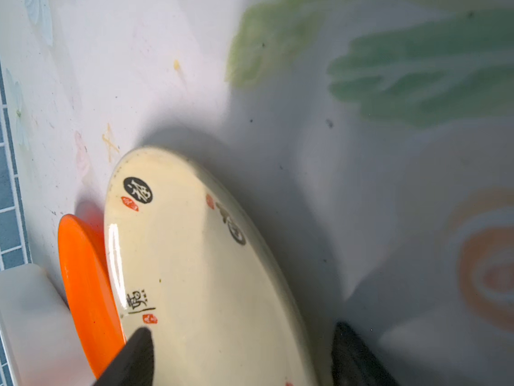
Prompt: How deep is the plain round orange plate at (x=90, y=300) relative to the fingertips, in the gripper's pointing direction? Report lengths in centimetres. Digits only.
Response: 15

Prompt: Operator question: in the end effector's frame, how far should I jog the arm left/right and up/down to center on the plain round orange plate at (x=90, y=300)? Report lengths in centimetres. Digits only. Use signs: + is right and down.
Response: -14, 15

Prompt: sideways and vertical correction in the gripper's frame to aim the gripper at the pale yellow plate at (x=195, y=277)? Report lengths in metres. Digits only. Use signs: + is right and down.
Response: -0.02, 0.02

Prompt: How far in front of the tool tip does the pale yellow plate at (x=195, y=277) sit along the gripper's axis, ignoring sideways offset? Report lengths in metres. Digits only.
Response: 0.05

